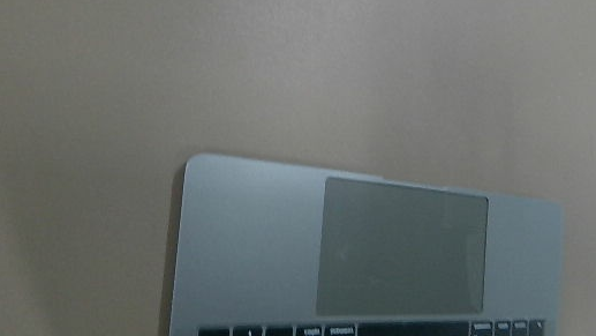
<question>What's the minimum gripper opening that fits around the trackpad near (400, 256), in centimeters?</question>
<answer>Just about 8.6 cm.</answer>
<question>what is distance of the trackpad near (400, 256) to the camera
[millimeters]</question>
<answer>357 mm or so.</answer>
